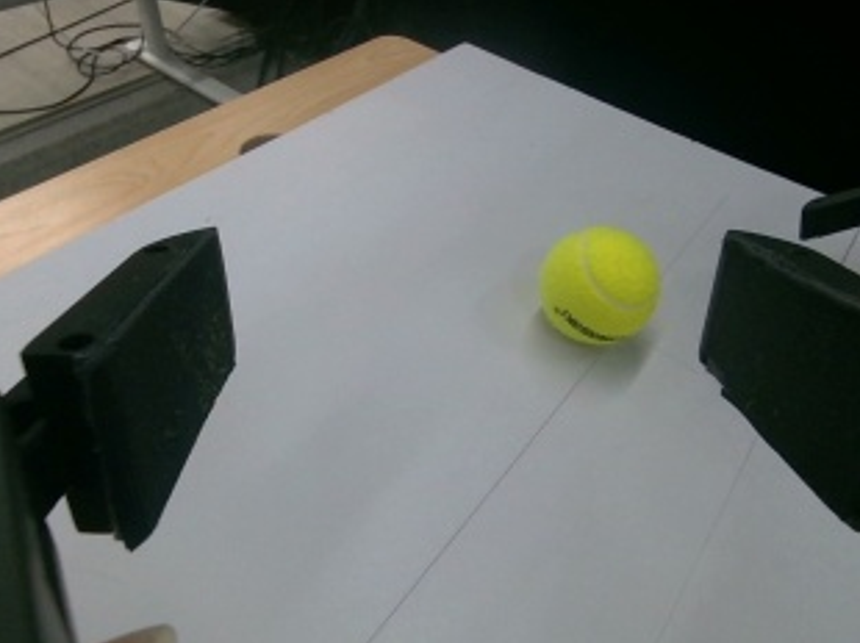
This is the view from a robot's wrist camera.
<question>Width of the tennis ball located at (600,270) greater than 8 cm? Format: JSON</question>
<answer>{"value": false}</answer>
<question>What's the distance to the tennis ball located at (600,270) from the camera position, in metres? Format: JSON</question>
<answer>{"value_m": 0.314}</answer>
